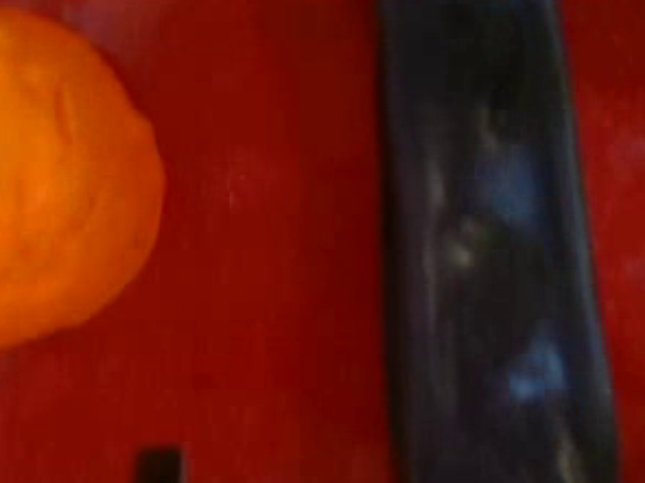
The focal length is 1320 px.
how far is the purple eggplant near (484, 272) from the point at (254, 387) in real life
Approximately 0.060 meters.
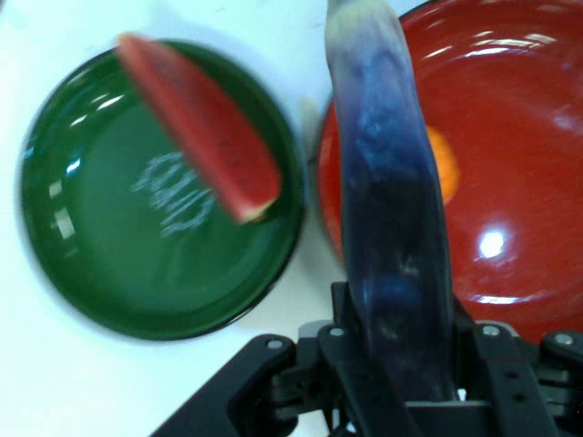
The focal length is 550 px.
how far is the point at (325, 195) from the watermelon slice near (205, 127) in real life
Approximately 0.095 meters.
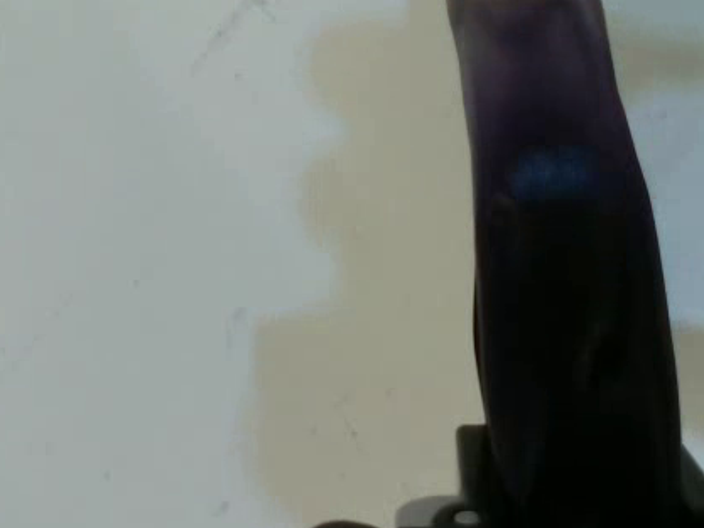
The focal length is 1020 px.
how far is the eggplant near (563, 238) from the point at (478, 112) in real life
Approximately 0.027 meters.
